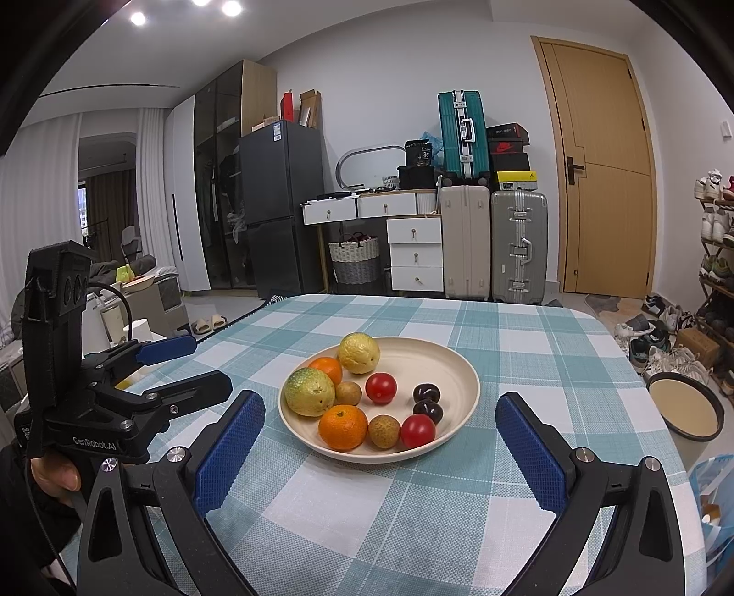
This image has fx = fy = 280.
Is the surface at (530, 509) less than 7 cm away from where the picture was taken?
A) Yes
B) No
B
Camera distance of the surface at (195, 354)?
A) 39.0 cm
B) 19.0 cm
A
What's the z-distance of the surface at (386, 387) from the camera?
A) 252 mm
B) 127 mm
A
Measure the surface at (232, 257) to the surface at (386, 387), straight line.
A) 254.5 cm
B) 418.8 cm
A
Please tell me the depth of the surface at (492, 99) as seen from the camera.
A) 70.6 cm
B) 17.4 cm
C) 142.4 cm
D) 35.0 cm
C
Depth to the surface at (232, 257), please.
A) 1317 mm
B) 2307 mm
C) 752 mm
B
